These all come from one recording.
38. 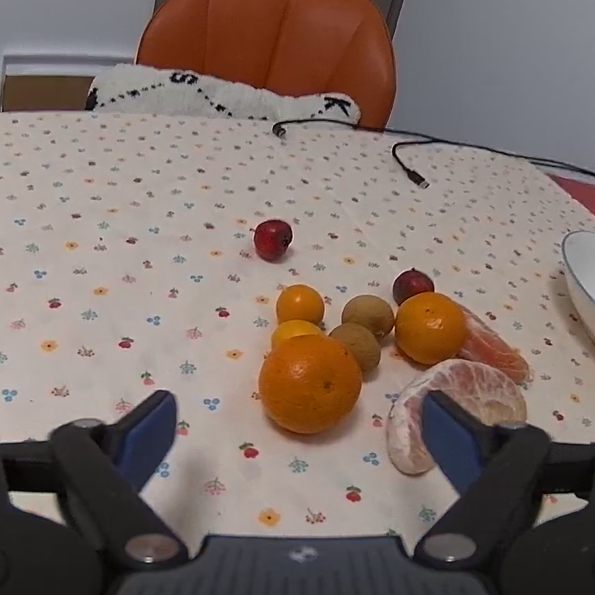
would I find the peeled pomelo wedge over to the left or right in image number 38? right
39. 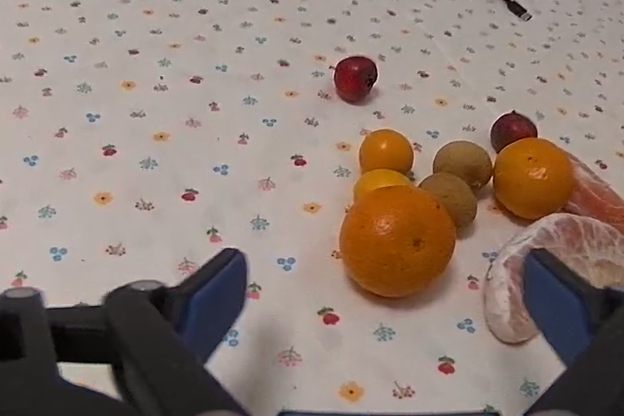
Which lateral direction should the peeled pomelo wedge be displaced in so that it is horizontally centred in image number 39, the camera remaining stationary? left
